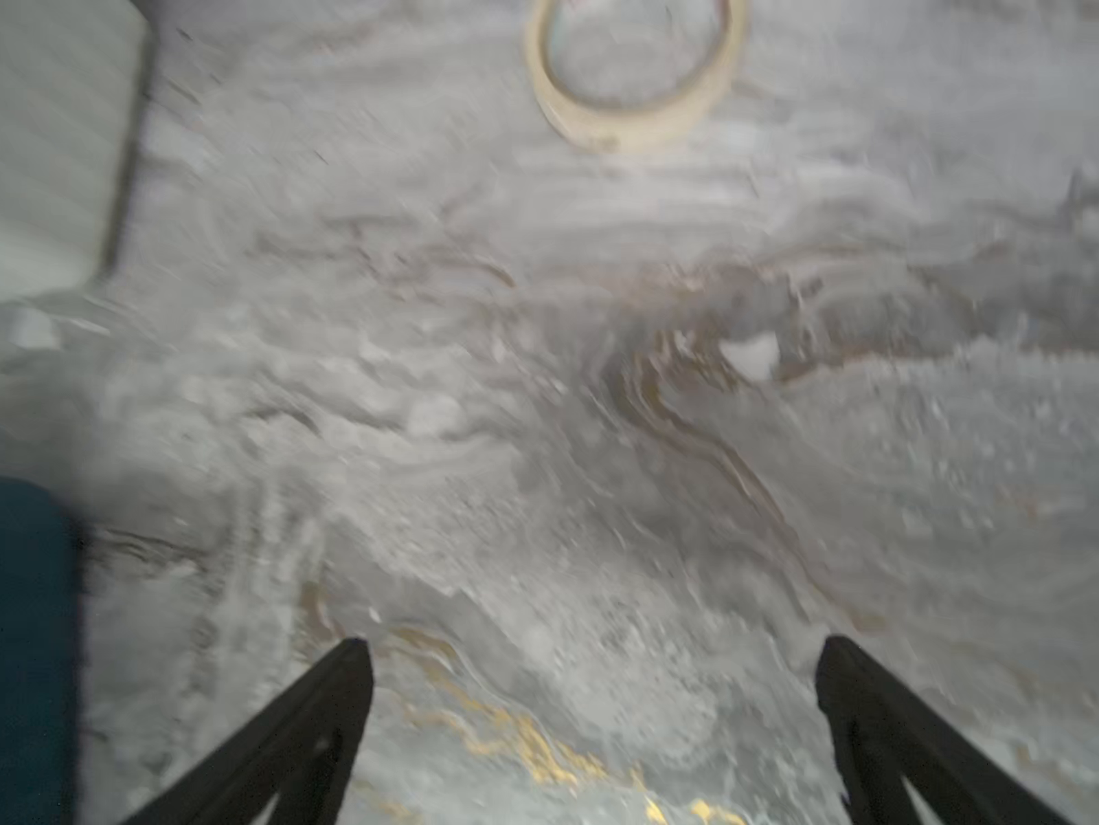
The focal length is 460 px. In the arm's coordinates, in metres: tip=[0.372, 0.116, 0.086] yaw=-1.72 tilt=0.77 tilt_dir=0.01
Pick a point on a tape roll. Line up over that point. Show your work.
Tape roll: at (600, 130)
Where the gripper would land: (635, 619)
Gap right in the image: about -0.013 m
Gap up in the image: about 0.200 m
Image right, in the arm's axes = (cos(yaw), sin(yaw)) = (cos(-1.72), sin(-1.72)) = (-0.149, -0.989)
Image up, in the arm's axes = (-sin(yaw), cos(yaw)) = (0.989, -0.149)
Move = gap right * image right + gap up * image up = -0.013 * (-0.149, -0.989) + 0.200 * (0.989, -0.149) = (0.200, -0.017) m
Goal = tip + move = (0.372, 0.116) + (0.200, -0.017) = (0.572, 0.099) m
Length of the move = sqrt(0.200^2 + (-0.017)^2) = 0.201 m
Lined up already (within 0.02 m)? 0.201 >= 0.02, so no
